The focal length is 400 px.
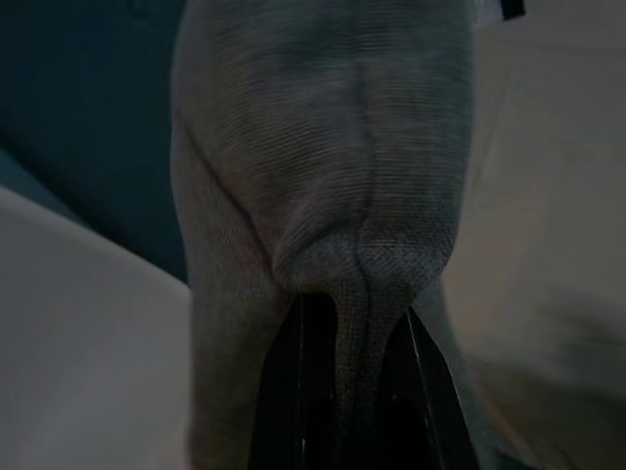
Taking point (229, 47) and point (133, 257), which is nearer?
point (229, 47)

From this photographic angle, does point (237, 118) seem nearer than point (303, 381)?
No

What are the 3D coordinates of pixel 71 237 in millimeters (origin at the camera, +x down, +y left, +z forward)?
(5, 286, 461)

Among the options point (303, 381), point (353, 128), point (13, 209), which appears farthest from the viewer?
point (13, 209)

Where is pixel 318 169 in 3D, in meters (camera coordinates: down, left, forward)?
(-0.013, 0.000, 0.085)

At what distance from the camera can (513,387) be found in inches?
17.42

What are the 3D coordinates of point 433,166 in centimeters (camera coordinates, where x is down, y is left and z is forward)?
(-1.4, -2.4, 8.5)

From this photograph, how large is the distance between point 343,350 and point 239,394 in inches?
1.87

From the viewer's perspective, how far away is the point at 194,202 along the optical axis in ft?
0.376

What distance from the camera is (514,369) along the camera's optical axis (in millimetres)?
440

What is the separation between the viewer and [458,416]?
0.066 metres

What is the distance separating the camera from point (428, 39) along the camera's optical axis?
0.095 meters

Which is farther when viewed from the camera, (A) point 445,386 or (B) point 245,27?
(B) point 245,27

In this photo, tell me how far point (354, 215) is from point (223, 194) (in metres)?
0.040

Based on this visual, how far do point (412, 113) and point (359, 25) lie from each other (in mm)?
26

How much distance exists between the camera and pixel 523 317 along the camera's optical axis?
46.8cm

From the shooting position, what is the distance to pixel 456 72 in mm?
94

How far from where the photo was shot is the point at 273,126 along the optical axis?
0.091 m

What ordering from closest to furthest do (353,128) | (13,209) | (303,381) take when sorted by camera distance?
(303,381) < (353,128) < (13,209)

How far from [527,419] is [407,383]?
1.591ft

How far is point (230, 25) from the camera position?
96mm

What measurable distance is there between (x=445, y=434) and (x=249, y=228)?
0.199 ft

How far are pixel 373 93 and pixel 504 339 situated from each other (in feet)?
1.473
